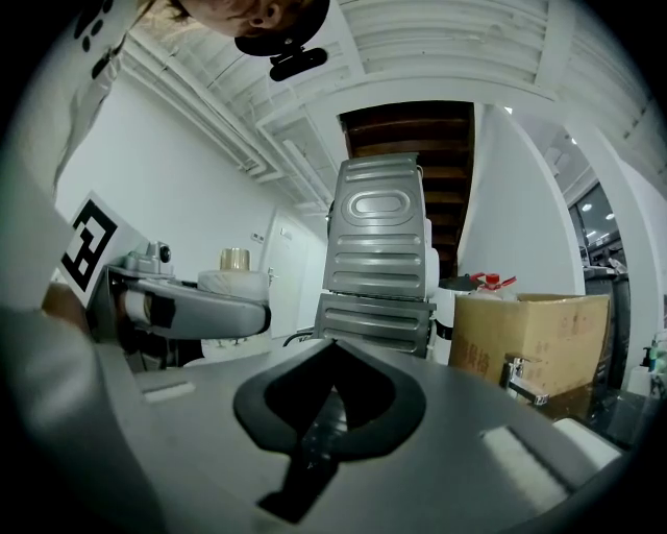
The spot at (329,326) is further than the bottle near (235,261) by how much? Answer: 56 centimeters
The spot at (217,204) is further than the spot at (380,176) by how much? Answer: 65 centimeters
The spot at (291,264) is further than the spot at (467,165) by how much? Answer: 151 centimeters
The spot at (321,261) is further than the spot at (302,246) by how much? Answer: 64 centimeters
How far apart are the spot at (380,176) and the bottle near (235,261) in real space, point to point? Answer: 87 centimeters
